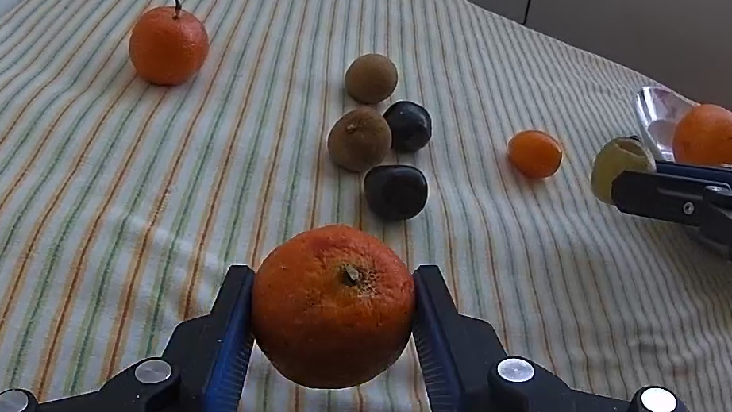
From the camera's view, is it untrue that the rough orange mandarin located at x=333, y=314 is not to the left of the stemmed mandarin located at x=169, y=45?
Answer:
no
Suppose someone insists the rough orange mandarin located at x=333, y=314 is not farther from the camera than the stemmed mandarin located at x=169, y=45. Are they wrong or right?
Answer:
right
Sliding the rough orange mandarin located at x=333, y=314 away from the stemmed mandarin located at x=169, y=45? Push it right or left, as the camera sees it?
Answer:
right
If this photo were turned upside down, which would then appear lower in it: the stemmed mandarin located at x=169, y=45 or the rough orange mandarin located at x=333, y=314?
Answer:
the stemmed mandarin
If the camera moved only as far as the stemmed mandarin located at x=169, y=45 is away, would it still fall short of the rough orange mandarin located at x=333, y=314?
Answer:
no
